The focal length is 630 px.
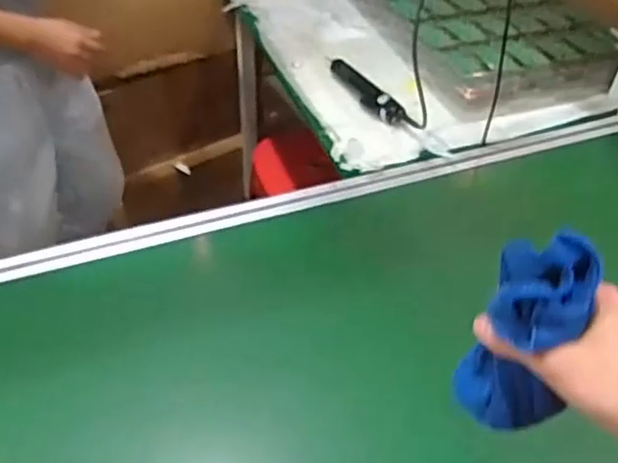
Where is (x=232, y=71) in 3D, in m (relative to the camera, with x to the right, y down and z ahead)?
(-0.205, -0.433, 1.691)

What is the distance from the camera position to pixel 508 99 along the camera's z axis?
1119 millimetres

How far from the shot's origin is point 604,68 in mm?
1148

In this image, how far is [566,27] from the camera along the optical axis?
1.233m

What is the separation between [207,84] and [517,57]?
0.855 m

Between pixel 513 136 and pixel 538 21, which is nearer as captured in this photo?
pixel 513 136

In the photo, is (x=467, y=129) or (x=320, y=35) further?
(x=320, y=35)

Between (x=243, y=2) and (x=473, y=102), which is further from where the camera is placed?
(x=243, y=2)

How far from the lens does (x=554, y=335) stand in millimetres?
359

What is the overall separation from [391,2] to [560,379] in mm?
1119

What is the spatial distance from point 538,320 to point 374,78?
0.869 metres

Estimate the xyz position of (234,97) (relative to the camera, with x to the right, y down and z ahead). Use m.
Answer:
(-0.207, -0.374, 1.750)

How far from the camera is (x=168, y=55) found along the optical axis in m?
1.578

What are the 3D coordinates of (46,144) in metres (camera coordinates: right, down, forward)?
(-0.506, -0.169, 1.212)

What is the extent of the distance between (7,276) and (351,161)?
53.8cm

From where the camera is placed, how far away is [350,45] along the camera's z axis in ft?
4.100

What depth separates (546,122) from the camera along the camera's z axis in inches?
44.31

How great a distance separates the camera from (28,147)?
1183 millimetres

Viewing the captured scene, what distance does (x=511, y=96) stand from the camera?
1121 mm

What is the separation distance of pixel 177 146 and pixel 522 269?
151.5cm

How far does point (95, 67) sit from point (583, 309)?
1.379 metres

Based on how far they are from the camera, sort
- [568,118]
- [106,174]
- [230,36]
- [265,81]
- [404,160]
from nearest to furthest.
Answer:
[404,160] → [568,118] → [106,174] → [230,36] → [265,81]

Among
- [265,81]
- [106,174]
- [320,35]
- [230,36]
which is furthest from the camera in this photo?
[265,81]
